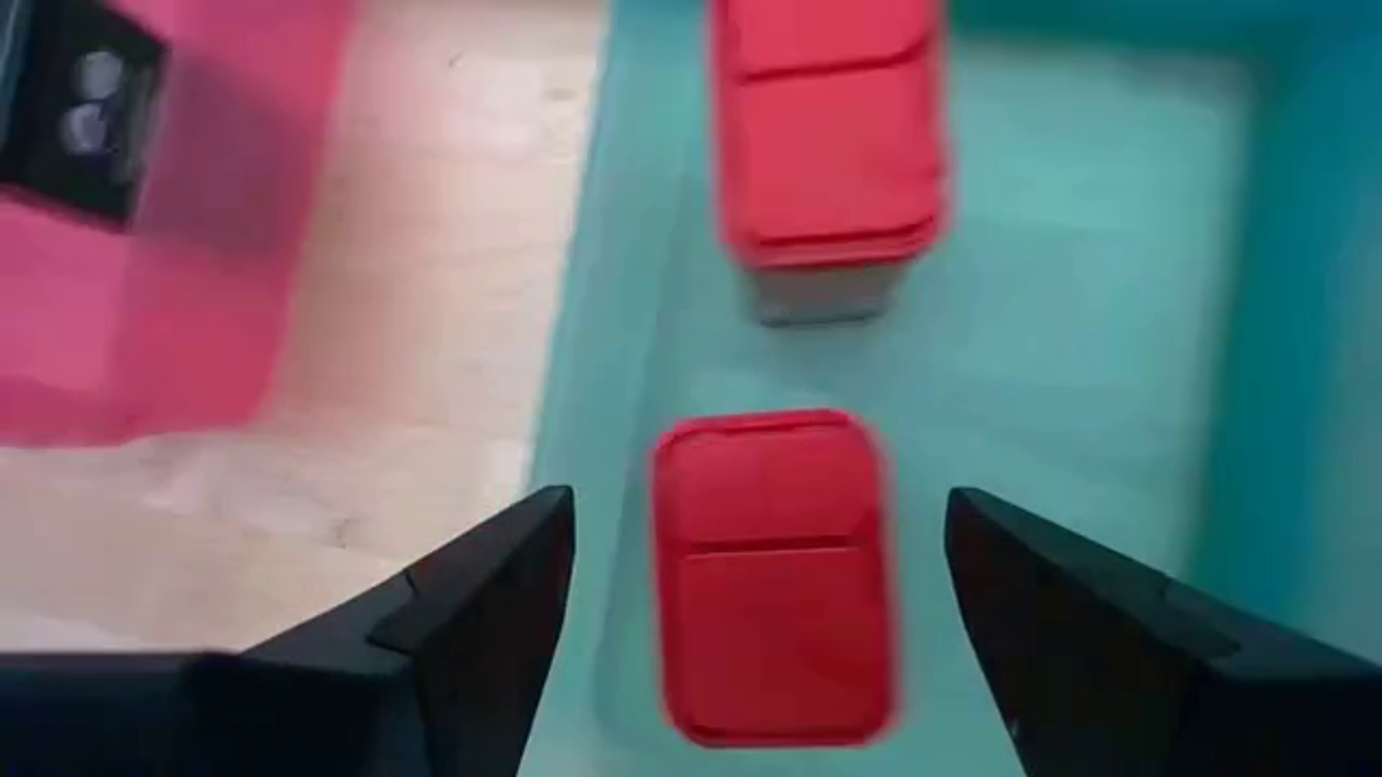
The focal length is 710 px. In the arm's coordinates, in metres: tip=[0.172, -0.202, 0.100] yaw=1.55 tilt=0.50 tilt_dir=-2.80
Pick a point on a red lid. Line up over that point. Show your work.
Red lid: at (769, 475)
Spot straight below the gripper: (778, 500)
Offset right in the picture ≈ -0.002 m
Offset up in the picture ≈ 0.005 m
Picture right, in the arm's axes = (cos(yaw), sin(yaw)) = (cos(1.55), sin(1.55)) = (0.021, 1.000)
Picture up, in the arm's axes = (-sin(yaw), cos(yaw)) = (-1.000, 0.021)
Move = offset right * picture right + offset up * picture up = -0.002 * (0.021, 1.000) + 0.005 * (-1.000, 0.021) = (-0.005, -0.002) m
New position = tip + move = (0.172, -0.202) + (-0.005, -0.002) = (0.167, -0.204) m
Length of the move = sqrt((-0.005)^2 + (-0.002)^2) = 0.005 m
Lined up before the move (within 0.02 m)? 0.005 < 0.02, so yes
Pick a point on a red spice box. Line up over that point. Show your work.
Red spice box: at (828, 63)
Spot straight below the gripper: (778, 500)
Offset right in the picture ≈ 0.010 m
Offset up in the picture ≈ 0.089 m
Picture right, in the arm's axes = (cos(yaw), sin(yaw)) = (cos(1.55), sin(1.55)) = (0.021, 1.000)
Picture up, in the arm's axes = (-sin(yaw), cos(yaw)) = (-1.000, 0.021)
Move = offset right * picture right + offset up * picture up = 0.010 * (0.021, 1.000) + 0.089 * (-1.000, 0.021) = (-0.089, 0.012) m
New position = tip + move = (0.172, -0.202) + (-0.089, 0.012) = (0.083, -0.190) m
Length of the move = sqrt((-0.089)^2 + 0.012^2) = 0.090 m
Lined up before the move (within 0.02 m)? 0.090 >= 0.02, so no
